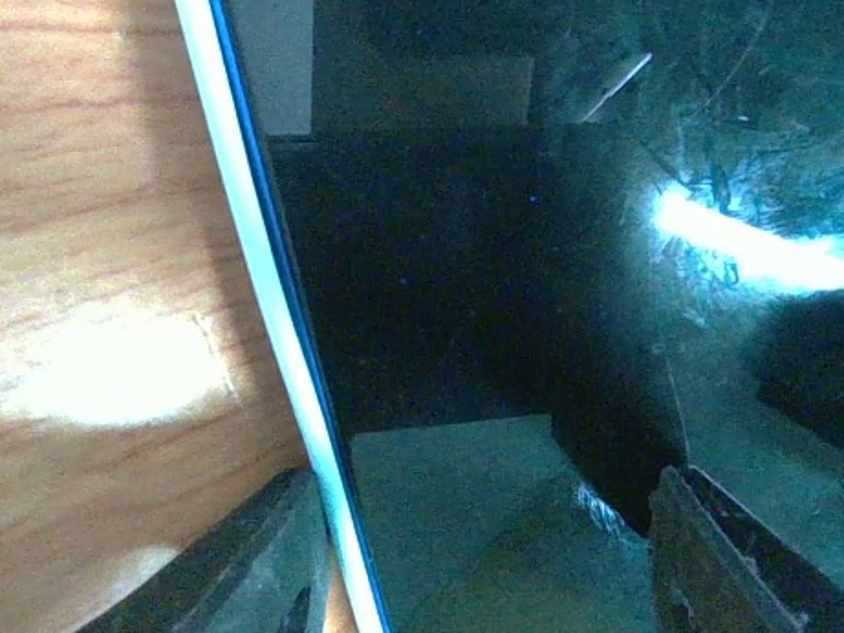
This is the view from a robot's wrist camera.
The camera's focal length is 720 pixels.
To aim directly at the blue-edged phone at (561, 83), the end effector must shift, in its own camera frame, up.
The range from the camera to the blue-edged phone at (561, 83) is 8.5 centimeters.
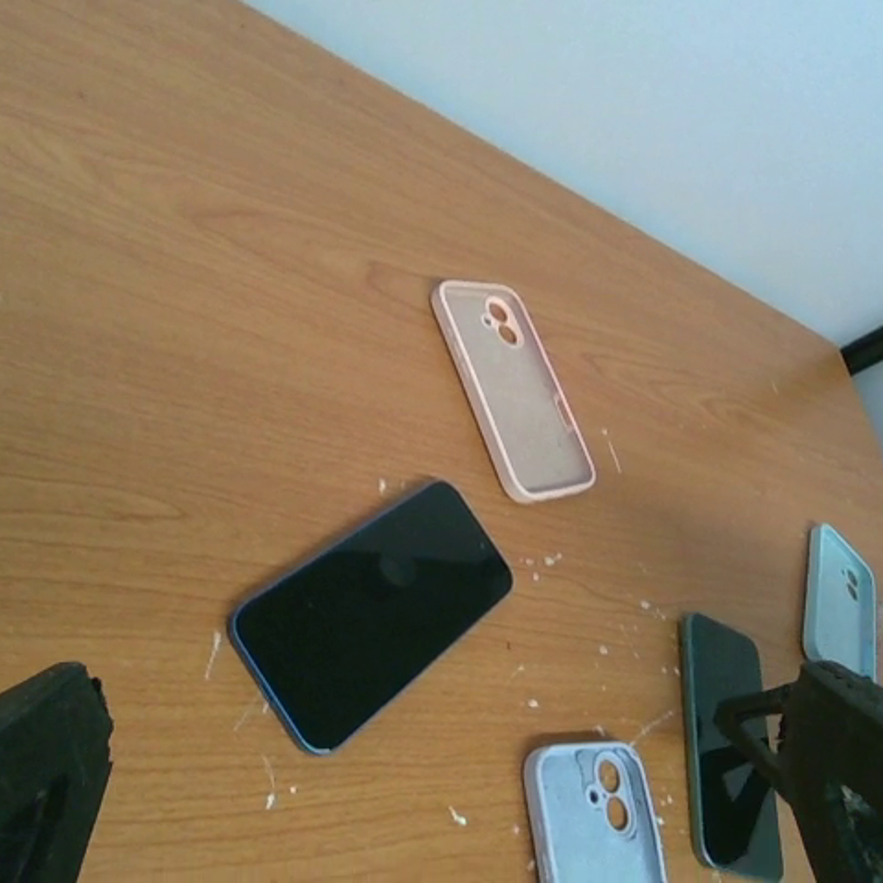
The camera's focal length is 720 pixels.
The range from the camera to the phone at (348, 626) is 31.7 centimeters.
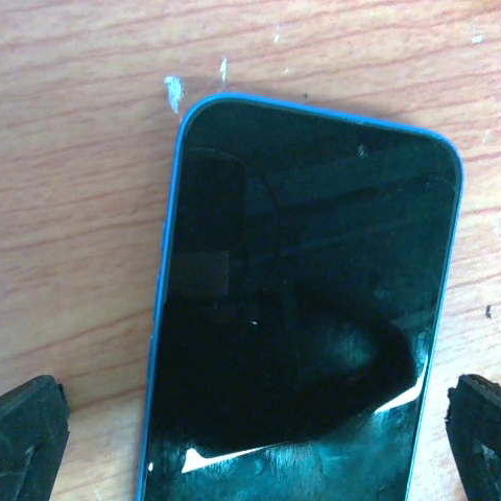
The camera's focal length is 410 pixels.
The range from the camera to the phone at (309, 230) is 9.8 centimeters.
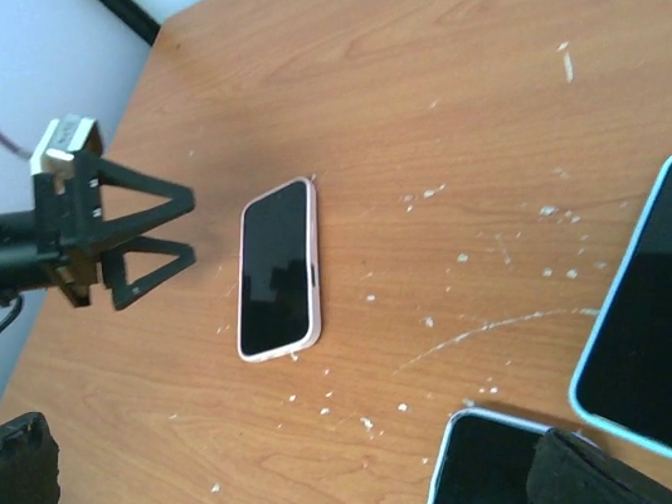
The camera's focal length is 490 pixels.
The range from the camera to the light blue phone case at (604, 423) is 22.5 centimeters.
